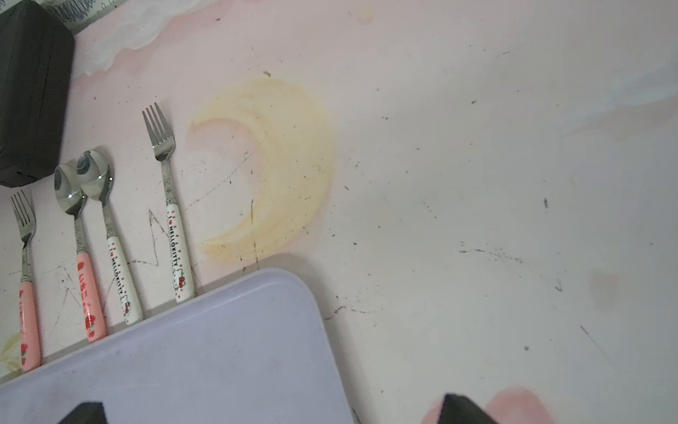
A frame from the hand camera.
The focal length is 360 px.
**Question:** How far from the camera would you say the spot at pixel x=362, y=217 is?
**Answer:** 26.0 centimetres

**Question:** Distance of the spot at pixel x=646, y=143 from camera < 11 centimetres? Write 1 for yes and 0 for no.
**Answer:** 0

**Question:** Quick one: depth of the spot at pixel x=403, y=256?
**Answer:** 24.7 centimetres

